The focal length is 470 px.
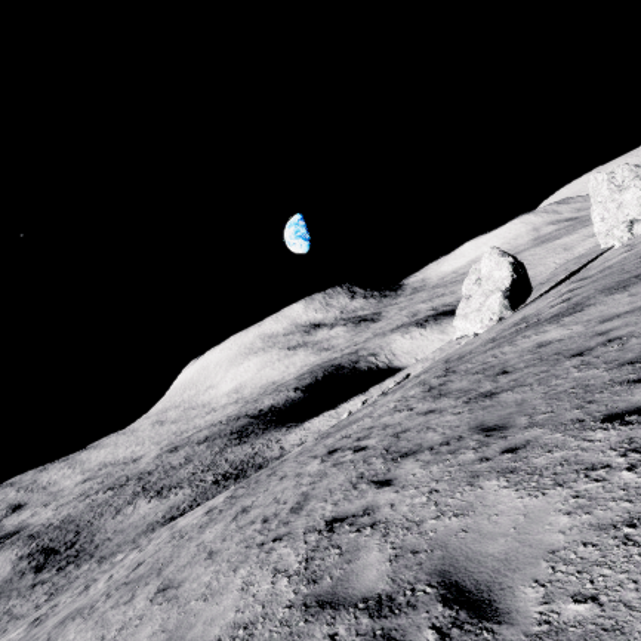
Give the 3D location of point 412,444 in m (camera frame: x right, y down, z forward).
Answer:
(1.77, 2.45, 9.39)

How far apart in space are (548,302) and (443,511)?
18.4m

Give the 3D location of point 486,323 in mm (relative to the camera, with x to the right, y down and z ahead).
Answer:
(12420, 290, 36412)

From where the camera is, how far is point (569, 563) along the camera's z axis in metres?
3.77

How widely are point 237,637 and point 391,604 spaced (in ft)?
6.66

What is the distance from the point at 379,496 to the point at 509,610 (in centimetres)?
380

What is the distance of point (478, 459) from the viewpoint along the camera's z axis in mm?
6685

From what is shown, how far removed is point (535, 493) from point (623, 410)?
5.67ft

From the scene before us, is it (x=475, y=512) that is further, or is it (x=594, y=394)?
(x=594, y=394)

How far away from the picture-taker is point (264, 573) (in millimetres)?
6729

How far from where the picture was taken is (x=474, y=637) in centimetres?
351

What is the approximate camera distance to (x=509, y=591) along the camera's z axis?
149 inches

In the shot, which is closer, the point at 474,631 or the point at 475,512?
the point at 474,631

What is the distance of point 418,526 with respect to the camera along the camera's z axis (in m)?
5.68

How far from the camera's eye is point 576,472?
197 inches

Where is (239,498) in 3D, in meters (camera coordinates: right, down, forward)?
(-2.84, 6.13, 16.19)

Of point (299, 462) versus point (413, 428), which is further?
point (299, 462)

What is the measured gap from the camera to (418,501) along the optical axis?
6.38 meters

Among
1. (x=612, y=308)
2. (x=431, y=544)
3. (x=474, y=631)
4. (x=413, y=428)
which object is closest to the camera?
(x=474, y=631)

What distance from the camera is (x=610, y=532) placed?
12.7 ft

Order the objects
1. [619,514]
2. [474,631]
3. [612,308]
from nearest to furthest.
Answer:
[474,631] → [619,514] → [612,308]

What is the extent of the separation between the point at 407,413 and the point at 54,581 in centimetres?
5782

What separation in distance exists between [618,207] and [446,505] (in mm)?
38110
